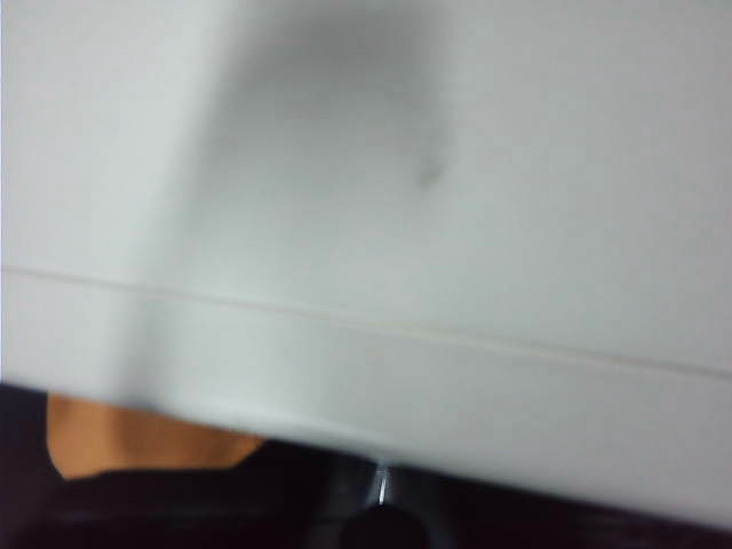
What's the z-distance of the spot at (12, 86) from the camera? 6.8 centimetres.
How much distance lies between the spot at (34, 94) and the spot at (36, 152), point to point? 0.8 centimetres.
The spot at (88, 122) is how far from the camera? 6.7 centimetres.
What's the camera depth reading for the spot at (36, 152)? 6.7 centimetres.
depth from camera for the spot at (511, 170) 5.0 centimetres.
